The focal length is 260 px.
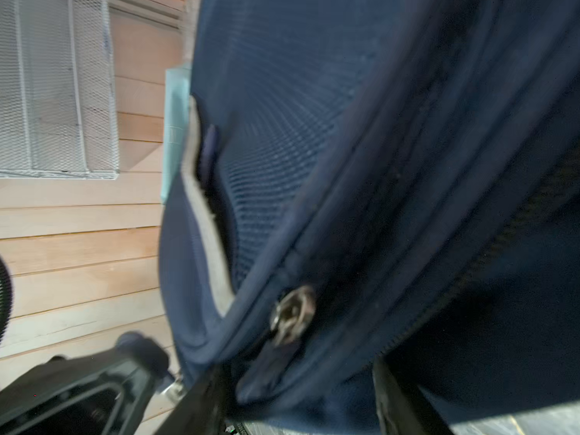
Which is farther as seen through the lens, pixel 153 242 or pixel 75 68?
pixel 153 242

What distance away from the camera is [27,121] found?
1.472 feet

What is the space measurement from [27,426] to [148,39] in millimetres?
707

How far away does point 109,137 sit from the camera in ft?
1.695

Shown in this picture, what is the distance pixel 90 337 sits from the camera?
565mm

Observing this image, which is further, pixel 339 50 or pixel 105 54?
pixel 105 54

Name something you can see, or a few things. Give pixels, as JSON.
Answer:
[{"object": "metal zipper slider", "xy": [292, 314]}]

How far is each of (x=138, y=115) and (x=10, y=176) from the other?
24.4 cm

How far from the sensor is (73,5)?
46.4 cm

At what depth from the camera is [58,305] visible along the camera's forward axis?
53.6 cm

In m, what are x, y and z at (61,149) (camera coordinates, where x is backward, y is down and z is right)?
(-0.477, -0.113, -0.405)

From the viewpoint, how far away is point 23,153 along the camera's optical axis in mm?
450

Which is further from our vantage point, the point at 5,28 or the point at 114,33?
the point at 114,33

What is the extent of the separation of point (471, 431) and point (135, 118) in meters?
0.708

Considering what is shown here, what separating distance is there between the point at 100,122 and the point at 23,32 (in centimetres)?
15.1

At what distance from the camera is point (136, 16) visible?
583mm

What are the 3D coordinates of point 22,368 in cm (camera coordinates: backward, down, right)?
(-51.1, 26.6, -50.0)

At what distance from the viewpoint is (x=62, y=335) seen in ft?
1.775
